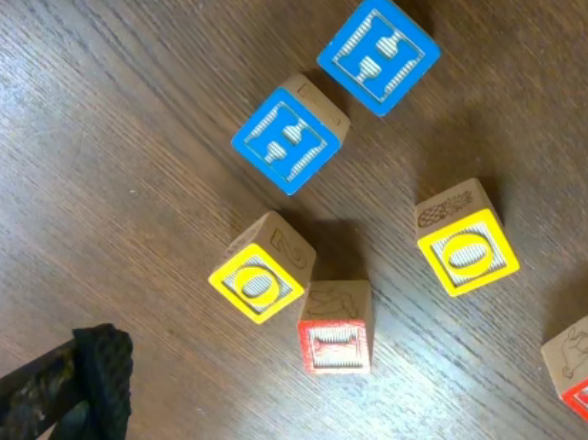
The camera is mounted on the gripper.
**Which way, left or right, should the blue block at (x=286, y=143) be dragged across the image to reach the yellow-framed block at (x=481, y=217)?**
right

**Tell me whether the blue block at (x=286, y=143) needs to go down or up in the image to reach the yellow-framed block at (x=481, y=217).**
down

**Compared with 7 cm, is the blue block at (x=286, y=143) wider? Yes or no?**
No.

